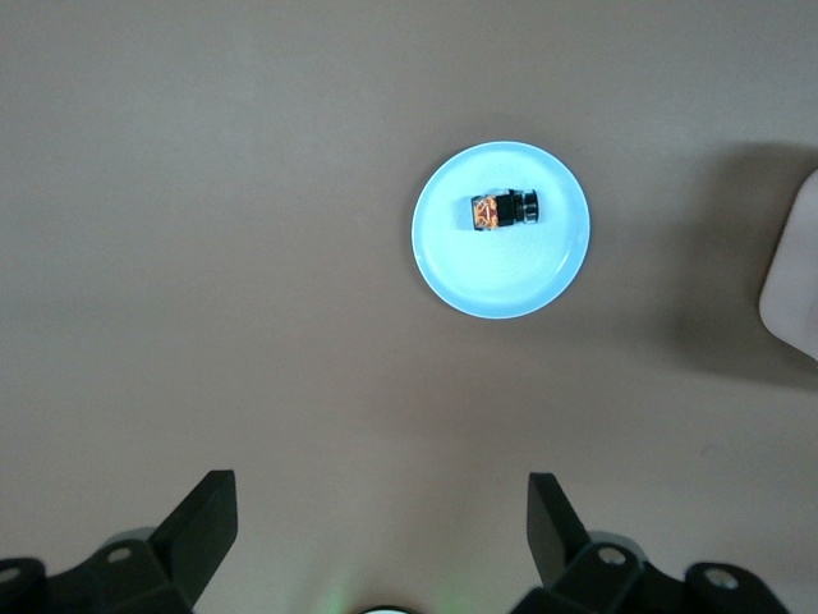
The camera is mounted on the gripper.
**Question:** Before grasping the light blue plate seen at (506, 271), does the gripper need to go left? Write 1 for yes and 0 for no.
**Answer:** 0

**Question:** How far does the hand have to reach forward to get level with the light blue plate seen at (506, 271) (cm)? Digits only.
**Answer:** 38.9

